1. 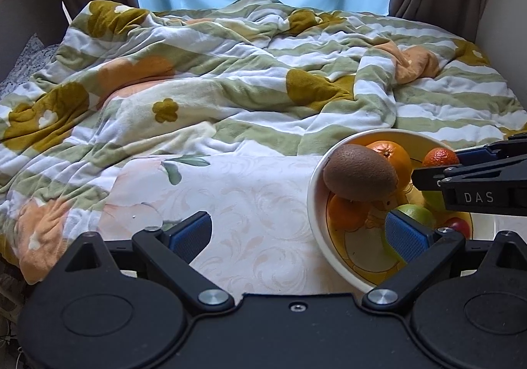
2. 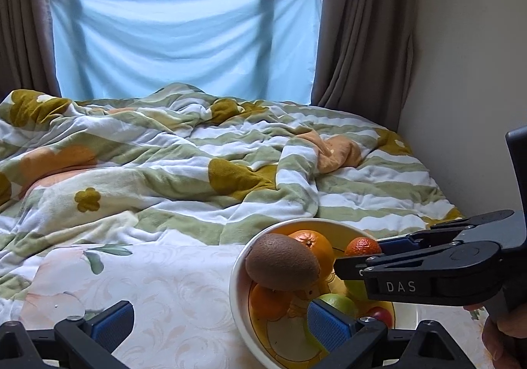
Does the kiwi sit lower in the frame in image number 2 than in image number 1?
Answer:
Yes.
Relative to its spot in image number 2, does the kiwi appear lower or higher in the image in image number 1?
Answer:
Higher.
